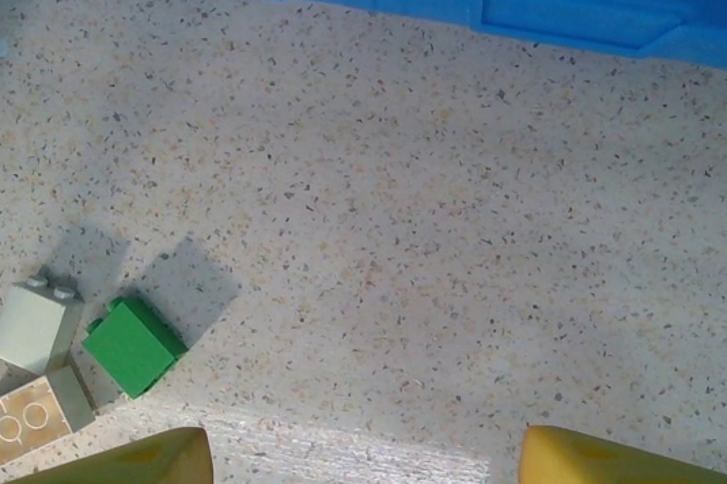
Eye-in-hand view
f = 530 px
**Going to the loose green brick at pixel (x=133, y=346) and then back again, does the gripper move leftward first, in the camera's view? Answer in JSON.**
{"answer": "yes"}

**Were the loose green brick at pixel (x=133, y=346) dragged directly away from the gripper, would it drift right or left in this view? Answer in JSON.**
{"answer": "left"}

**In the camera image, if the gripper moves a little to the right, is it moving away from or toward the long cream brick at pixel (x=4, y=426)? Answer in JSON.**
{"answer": "away from"}

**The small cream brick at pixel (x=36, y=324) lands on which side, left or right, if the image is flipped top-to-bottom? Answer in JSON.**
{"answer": "left"}

